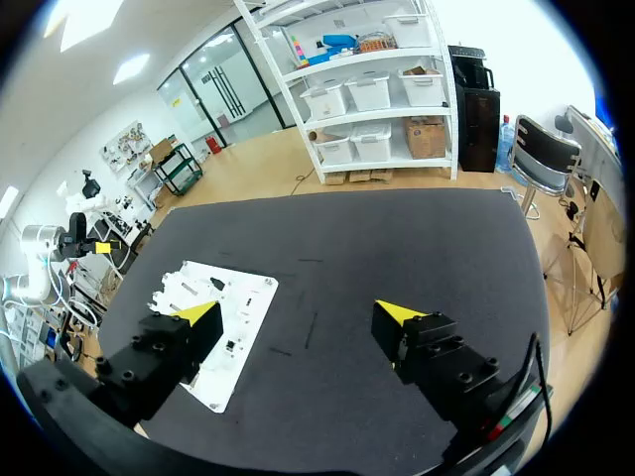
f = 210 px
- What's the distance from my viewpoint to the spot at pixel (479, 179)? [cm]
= 108.6
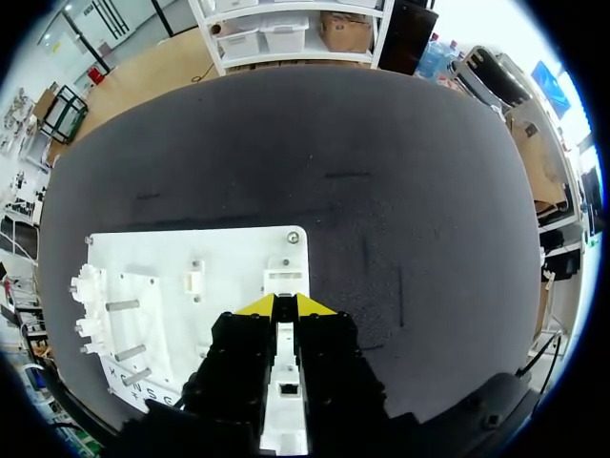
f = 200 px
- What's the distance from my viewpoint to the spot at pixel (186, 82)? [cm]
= 112.6
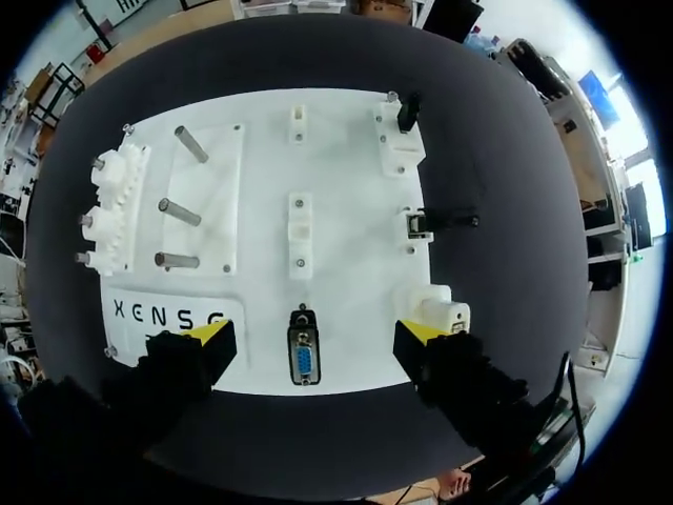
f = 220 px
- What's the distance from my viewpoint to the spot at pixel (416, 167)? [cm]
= 16.8
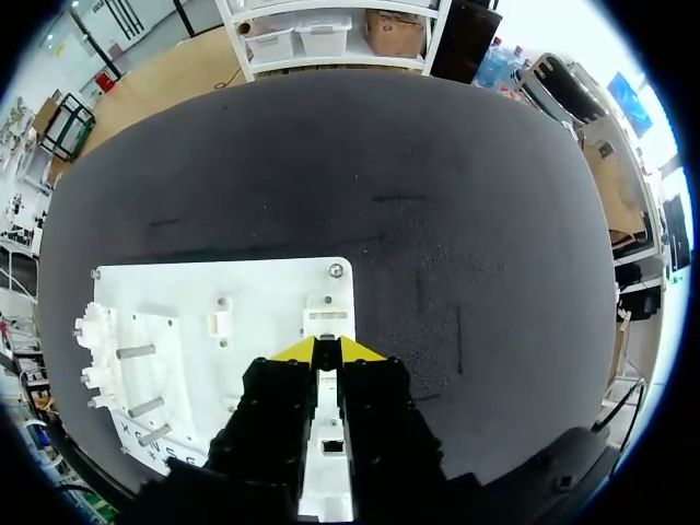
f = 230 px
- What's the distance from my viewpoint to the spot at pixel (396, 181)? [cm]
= 17.9
